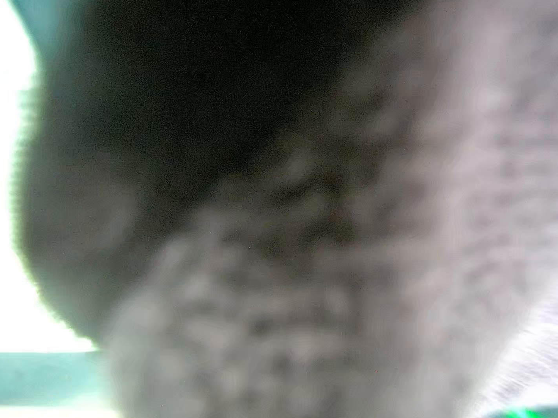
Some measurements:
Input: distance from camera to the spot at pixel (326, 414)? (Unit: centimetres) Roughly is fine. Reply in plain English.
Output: In camera coordinates, the spot at pixel (326, 414) has a depth of 6 cm.
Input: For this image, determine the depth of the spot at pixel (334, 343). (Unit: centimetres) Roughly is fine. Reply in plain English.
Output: The camera sees the spot at pixel (334, 343) at a depth of 5 cm.
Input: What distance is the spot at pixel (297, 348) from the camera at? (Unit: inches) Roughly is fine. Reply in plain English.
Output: The z-distance from the camera to the spot at pixel (297, 348) is 2 in.
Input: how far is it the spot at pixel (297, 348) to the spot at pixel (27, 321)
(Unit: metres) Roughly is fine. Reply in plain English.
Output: distance from the spot at pixel (297, 348) to the spot at pixel (27, 321) is roughly 0.17 m
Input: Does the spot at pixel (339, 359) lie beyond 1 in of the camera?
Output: yes
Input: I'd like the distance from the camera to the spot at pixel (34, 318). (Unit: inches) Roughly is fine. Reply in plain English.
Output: The distance between the lens and the spot at pixel (34, 318) is 6 in.
